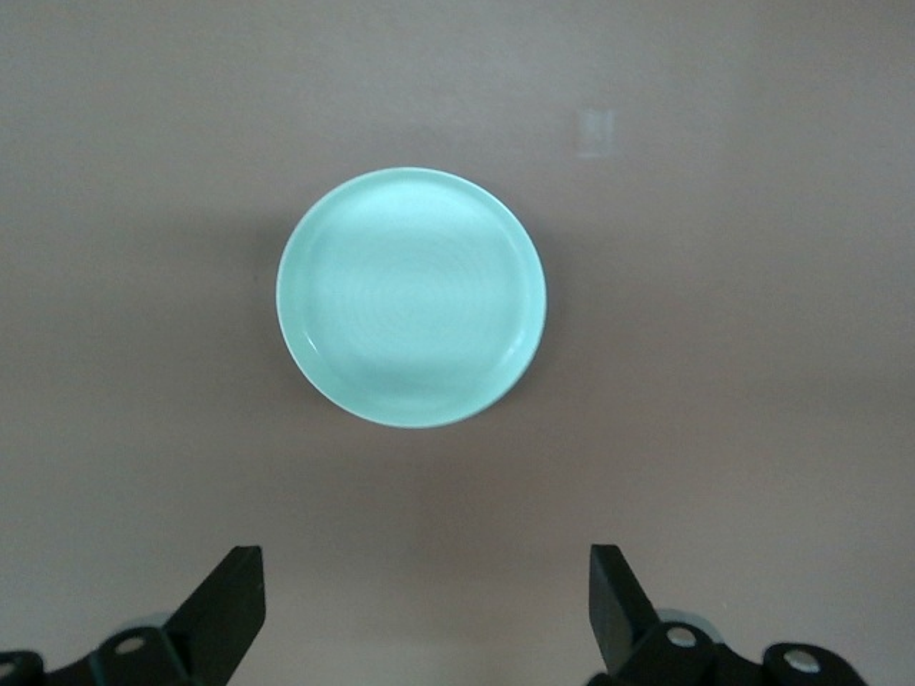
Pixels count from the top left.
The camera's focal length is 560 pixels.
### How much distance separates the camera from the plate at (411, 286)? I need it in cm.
39.5 cm

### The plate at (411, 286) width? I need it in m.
0.185 m

